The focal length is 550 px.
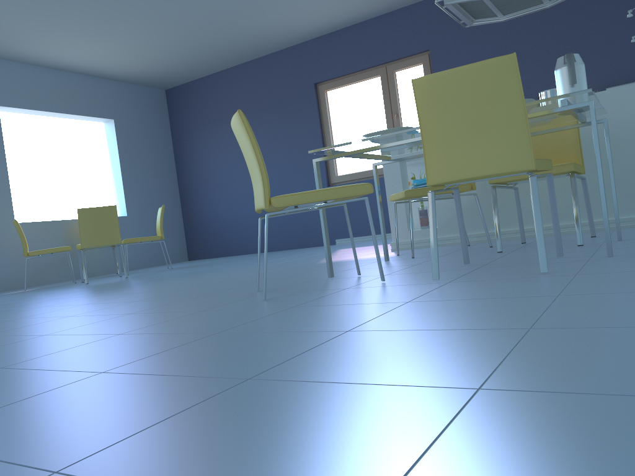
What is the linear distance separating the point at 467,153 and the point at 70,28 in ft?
16.3

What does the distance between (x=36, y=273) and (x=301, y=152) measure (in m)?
3.32

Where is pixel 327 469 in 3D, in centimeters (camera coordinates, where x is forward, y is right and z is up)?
(54, 1, -23)

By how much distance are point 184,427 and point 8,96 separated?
642cm

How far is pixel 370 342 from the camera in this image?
1.08m

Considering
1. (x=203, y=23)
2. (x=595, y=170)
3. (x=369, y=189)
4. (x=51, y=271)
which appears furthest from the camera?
(x=51, y=271)

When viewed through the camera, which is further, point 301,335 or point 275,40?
point 275,40

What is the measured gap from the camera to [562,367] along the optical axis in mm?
768

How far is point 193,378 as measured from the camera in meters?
0.98

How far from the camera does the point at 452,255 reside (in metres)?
2.87

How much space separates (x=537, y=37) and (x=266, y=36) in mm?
2929

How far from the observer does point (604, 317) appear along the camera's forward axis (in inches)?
40.9

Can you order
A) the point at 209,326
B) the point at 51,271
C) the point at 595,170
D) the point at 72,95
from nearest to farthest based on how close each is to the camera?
the point at 209,326
the point at 595,170
the point at 51,271
the point at 72,95

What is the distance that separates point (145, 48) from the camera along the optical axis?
6.22 metres

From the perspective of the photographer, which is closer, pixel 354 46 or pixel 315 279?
pixel 315 279

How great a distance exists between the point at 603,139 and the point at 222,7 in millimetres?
3799

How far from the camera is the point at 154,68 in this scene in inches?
273

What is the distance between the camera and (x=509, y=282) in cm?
165

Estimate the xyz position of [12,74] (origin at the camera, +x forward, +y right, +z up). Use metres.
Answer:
(6.06, -3.36, 1.80)

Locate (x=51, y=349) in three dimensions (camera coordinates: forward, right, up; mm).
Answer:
(1514, -731, -308)

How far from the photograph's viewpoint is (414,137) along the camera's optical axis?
89.5 inches

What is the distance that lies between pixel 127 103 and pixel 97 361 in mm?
6761
